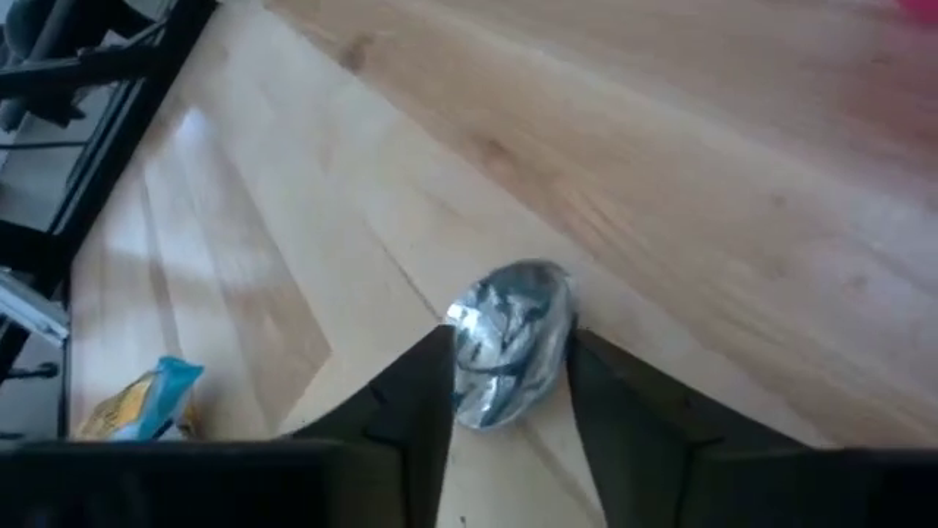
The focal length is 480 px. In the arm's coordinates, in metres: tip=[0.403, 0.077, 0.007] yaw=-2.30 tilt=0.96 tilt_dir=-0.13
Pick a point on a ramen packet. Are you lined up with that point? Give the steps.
Ramen packet: pixel (148, 412)
Spot straight below the gripper: (522, 348)
Offset right in the image ≈ -0.172 m
Offset up in the image ≈ -0.007 m
Image right, in the arm's axes = (cos(yaw), sin(yaw)) = (cos(-2.30), sin(-2.30)) = (-0.666, -0.746)
Image up, in the arm's axes = (-sin(yaw), cos(yaw)) = (0.746, -0.666)
Move = offset right × image right + offset up × image up = -0.172 × (-0.666, -0.746) + (-0.007) × (0.746, -0.666) = (0.109, 0.133) m
New position = tip + move = (0.403, 0.077) + (0.109, 0.133) = (0.512, 0.210) m
Length of the move = √(0.109² + 0.133²) = 0.172 m
Lined up (within 0.02 m)? 0.172 ≥ 0.02, so no
